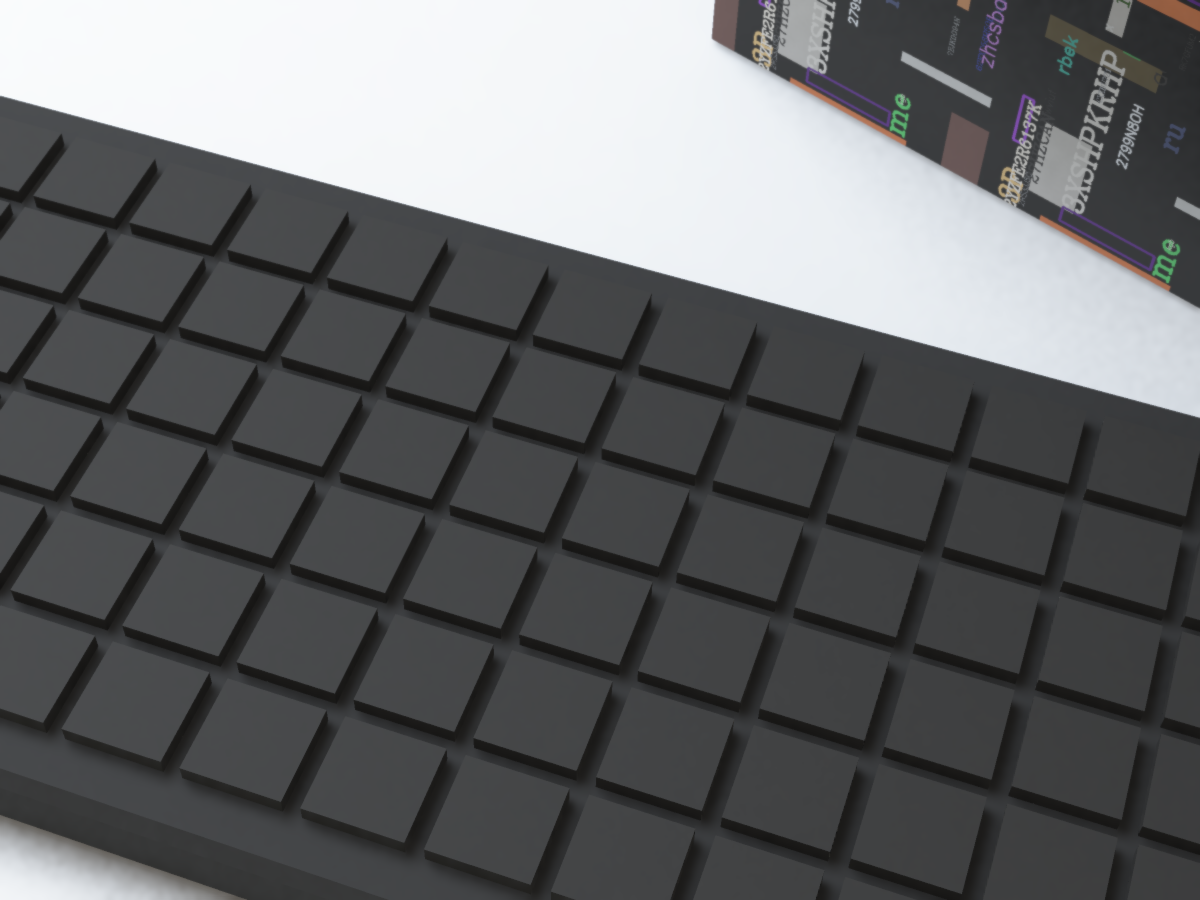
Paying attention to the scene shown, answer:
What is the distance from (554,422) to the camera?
0.333 metres

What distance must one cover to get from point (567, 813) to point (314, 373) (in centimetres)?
9.2

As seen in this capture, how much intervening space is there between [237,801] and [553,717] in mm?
47

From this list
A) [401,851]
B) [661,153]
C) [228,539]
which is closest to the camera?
[401,851]

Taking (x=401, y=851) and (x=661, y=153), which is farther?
(x=661, y=153)

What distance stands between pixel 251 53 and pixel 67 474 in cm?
12.1

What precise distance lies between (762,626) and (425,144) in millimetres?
136

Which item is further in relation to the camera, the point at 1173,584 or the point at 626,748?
the point at 1173,584

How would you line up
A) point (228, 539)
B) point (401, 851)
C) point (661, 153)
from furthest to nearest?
1. point (661, 153)
2. point (228, 539)
3. point (401, 851)

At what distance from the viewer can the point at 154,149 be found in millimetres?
375

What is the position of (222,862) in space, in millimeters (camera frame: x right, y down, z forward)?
(-54, 59, 289)

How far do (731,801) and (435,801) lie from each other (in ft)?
0.140

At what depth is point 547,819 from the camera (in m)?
0.289

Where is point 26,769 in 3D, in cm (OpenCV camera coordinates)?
(-8.3, 4.6, 29.6)

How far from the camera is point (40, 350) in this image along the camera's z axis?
0.345 meters

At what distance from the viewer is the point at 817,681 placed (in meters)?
0.304

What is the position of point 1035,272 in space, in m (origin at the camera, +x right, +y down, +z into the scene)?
(0.081, -0.033, 0.379)

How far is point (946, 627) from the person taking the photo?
1.018 feet

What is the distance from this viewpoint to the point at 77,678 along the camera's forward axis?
1.000 ft

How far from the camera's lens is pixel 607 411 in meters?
0.339

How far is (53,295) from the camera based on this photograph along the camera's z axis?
1.148 feet
